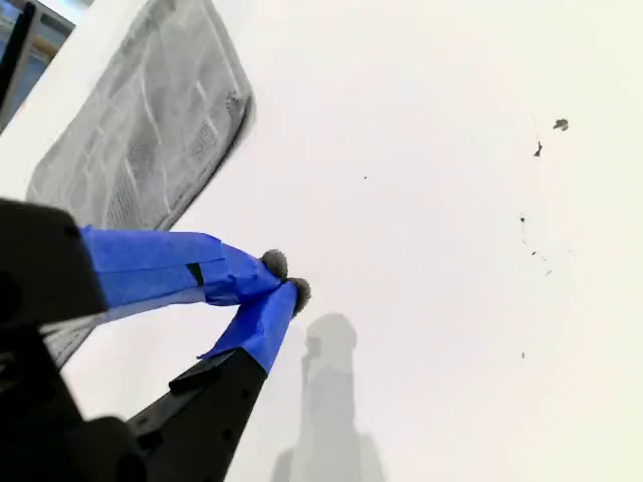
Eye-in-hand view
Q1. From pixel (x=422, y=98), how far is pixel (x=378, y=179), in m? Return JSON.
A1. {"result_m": 0.033}

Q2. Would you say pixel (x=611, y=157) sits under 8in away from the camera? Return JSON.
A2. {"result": true}

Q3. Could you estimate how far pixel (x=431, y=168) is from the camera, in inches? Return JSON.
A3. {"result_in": 5.9}

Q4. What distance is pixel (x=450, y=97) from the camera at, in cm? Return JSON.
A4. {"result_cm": 15.5}

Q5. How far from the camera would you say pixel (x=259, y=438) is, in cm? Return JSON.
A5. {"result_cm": 16.4}

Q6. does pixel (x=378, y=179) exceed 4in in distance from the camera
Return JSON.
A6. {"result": true}

